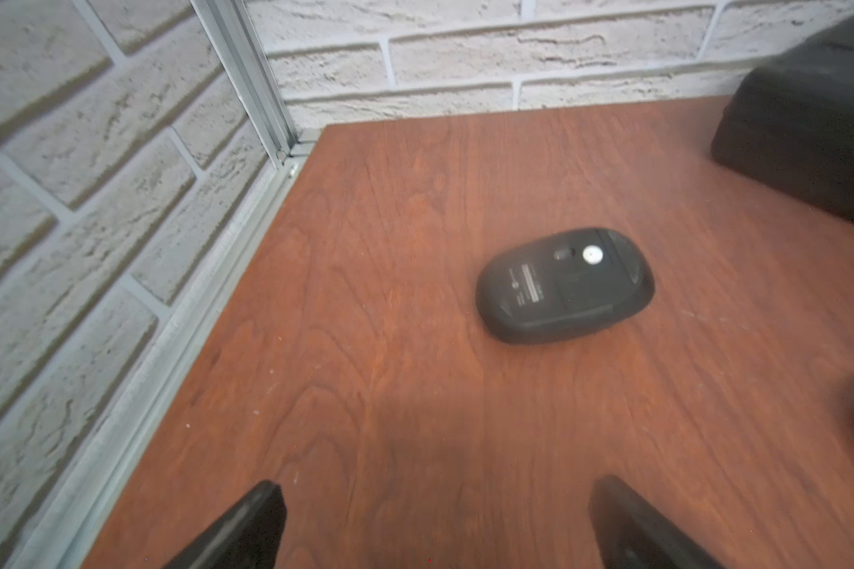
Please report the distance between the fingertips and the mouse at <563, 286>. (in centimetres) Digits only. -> 12.4
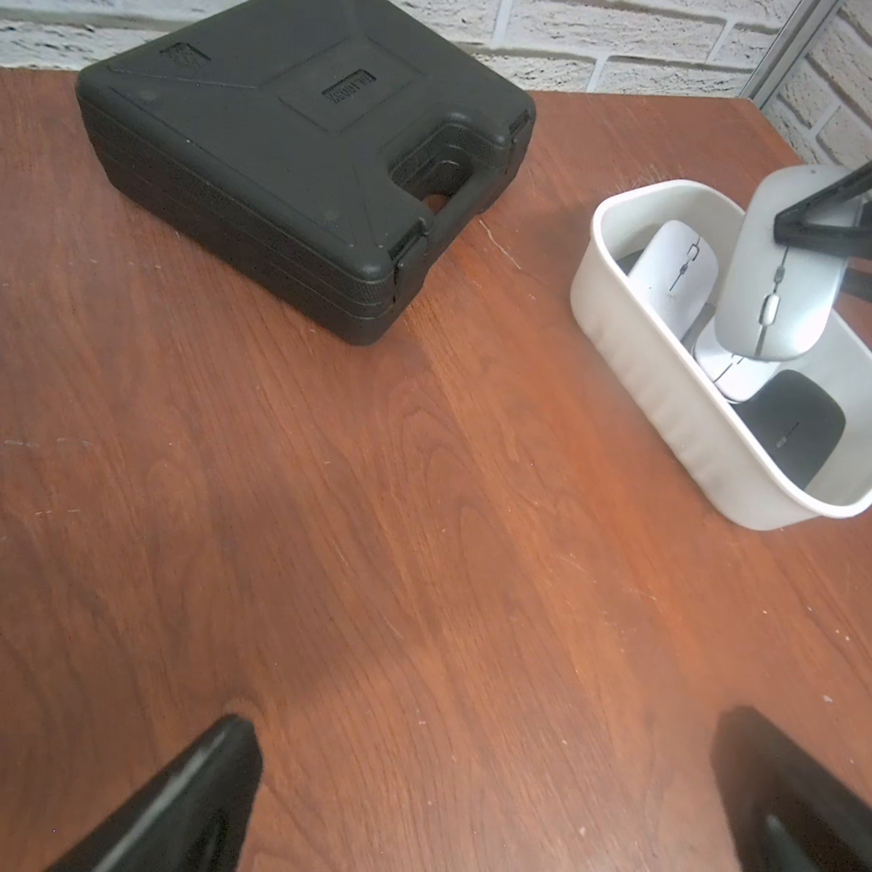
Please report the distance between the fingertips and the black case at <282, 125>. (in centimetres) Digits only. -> 30.8
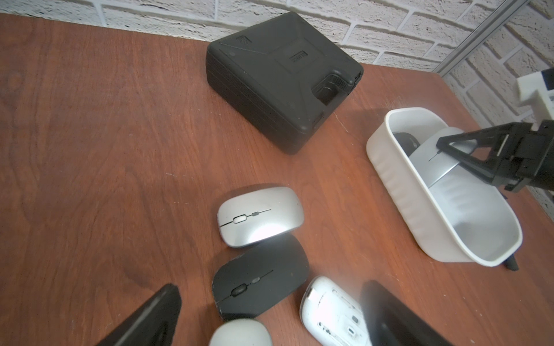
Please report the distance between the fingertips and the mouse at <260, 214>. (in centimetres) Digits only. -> 13.5
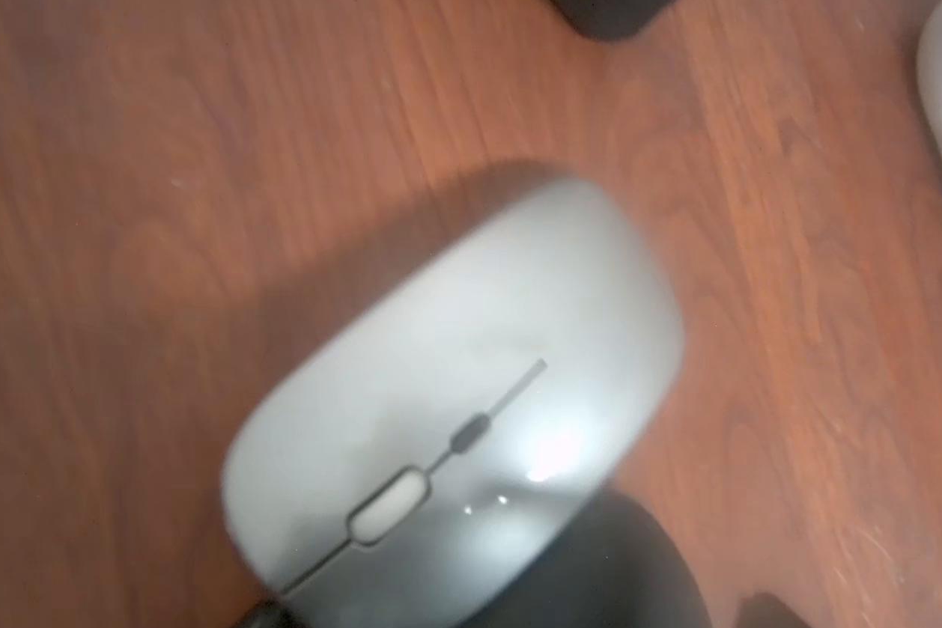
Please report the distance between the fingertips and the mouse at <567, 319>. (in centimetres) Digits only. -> 5.4
